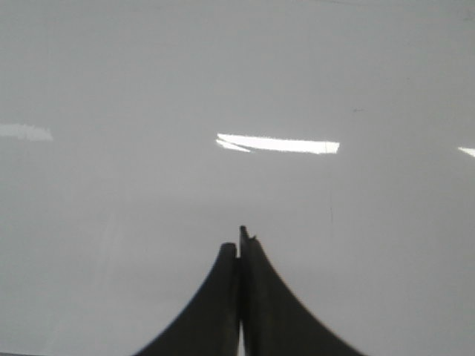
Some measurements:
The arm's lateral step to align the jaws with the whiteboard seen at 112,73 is 5 inches to the left.
